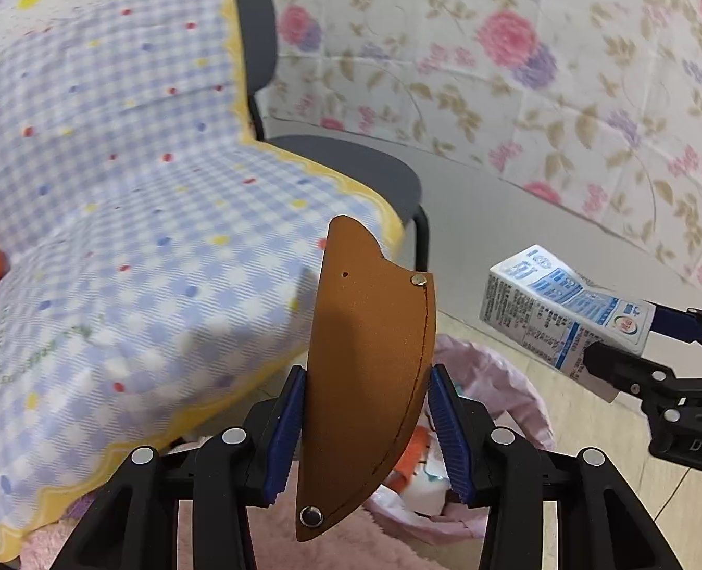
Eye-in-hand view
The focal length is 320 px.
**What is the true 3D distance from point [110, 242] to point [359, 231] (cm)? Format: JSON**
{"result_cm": 27.9}

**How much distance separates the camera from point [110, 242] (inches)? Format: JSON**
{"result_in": 10.5}

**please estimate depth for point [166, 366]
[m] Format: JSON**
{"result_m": 0.202}

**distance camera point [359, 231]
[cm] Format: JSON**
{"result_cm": 16.0}

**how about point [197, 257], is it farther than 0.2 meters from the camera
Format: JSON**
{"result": true}

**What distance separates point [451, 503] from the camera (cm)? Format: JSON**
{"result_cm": 34.9}

